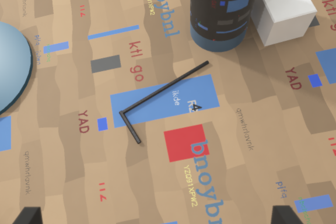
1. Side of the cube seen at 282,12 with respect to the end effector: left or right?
right
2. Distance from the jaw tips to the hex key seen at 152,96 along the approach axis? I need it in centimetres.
13 centimetres
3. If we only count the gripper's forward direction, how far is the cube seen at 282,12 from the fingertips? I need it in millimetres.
127 millimetres
